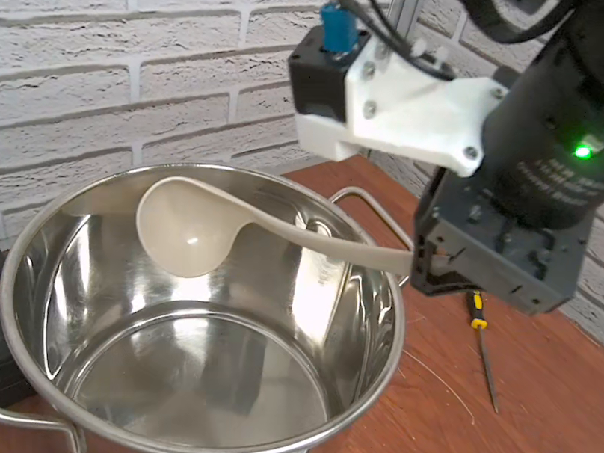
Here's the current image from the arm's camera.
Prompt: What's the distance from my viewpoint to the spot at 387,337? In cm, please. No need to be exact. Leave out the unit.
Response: 35

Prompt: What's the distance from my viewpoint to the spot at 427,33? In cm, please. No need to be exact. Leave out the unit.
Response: 76

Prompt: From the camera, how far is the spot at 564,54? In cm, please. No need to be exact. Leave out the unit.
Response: 19

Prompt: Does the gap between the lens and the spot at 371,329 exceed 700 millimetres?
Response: no

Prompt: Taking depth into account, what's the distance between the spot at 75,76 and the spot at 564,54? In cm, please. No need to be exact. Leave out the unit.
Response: 49

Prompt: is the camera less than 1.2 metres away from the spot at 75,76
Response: yes

